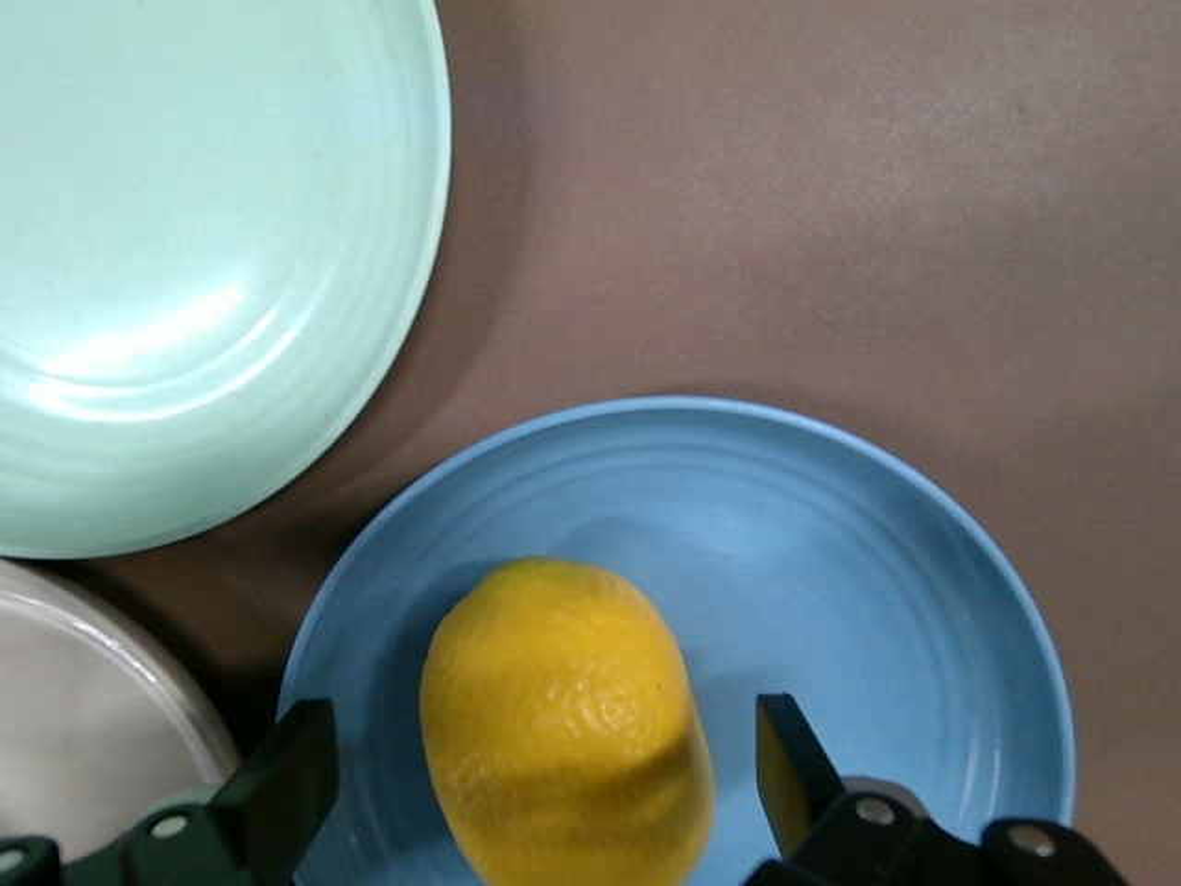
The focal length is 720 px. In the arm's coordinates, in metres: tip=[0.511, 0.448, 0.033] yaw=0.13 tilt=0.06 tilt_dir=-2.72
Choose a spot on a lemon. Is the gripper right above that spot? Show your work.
Lemon: pixel (563, 724)
Going straight down, the gripper lands at: (548, 705)
Error right in the picture ≈ 0.007 m
Error up in the picture ≈ 0.012 m (as if seen from straight overhead; perspective puts the point's pixel below the landing spot)
Picture right, in the arm's axes = (cos(yaw), sin(yaw)) = (cos(0.13), sin(0.13)) = (0.992, 0.130)
Picture up, in the arm's axes = (-sin(yaw), cos(yaw)) = (-0.130, 0.992)
Move = error right × picture right + error up × picture up = 0.007 × (0.992, 0.130) + 0.012 × (-0.130, 0.992) = (0.005, 0.013) m
New position = tip + move = (0.511, 0.448) + (0.005, 0.013) = (0.516, 0.461) m
Length of the move = √(0.005² + 0.013²) = 0.014 m
Lined up (within 0.02 m)? 0.014 < 0.02, so yes
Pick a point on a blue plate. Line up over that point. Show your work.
Blue plate: pixel (868, 552)
Going straight down, the gripper lands at: (548, 705)
Error right in the picture ≈ 0.078 m
Error up in the picture ≈ 0.030 m
Picture right, in the arm's axes = (cos(yaw), sin(yaw)) = (cos(0.13), sin(0.13)) = (0.992, 0.130)
Picture up, in the arm's axes = (-sin(yaw), cos(yaw)) = (-0.130, 0.992)
Move = error right × picture right + error up × picture up = 0.078 × (0.992, 0.130) + 0.030 × (-0.130, 0.992) = (0.073, 0.040) m
New position = tip + move = (0.511, 0.448) + (0.073, 0.040) = (0.584, 0.488) m
Length of the move = √(0.073² + 0.040²) = 0.083 m
Already lined up (within 0.02 m)? 0.083 ≥ 0.02, so no
